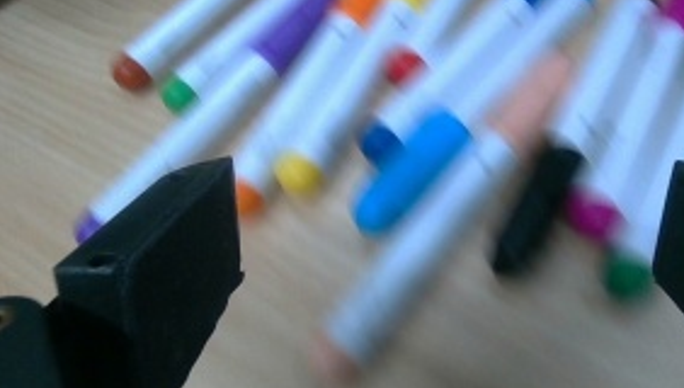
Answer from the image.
### I'd like the distance from the camera to the surface at (394, 178). Round it. Spell it out.
sixteen centimetres

### In this picture, how far from the camera is the markers located at (452, 103)? Round it. Spell it out.
eighteen centimetres

### Calculate the distance from the markers located at (452, 103) to the surface at (270, 166). Round it. Spell it out.
seven centimetres

### how far away is the surface at (270, 166) from the camera in this shot
Round it. Spell it out.
eighteen centimetres

